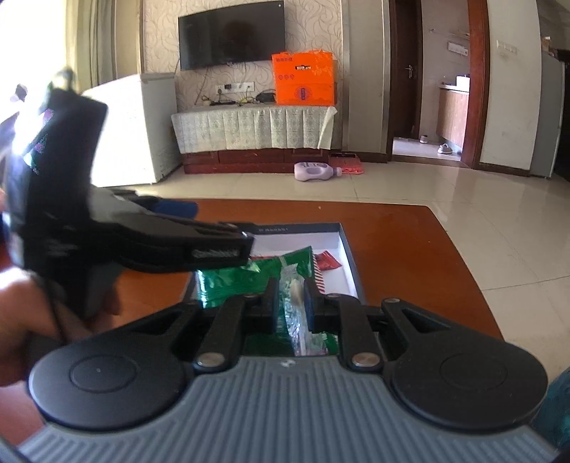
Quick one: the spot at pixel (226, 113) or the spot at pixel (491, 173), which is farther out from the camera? the spot at pixel (491, 173)
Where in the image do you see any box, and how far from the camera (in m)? (347, 249), 0.3m
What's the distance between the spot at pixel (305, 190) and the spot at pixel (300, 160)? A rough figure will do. 0.3m
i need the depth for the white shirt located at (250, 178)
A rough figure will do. This photo doesn't show any white shirt.
